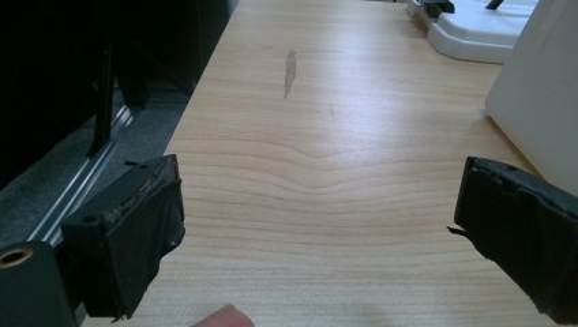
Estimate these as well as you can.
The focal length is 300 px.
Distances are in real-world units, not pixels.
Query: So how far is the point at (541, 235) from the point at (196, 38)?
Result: ~145.2 cm
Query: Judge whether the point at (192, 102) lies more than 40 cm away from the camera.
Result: no
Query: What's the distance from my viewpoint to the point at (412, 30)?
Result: ~37.4 cm
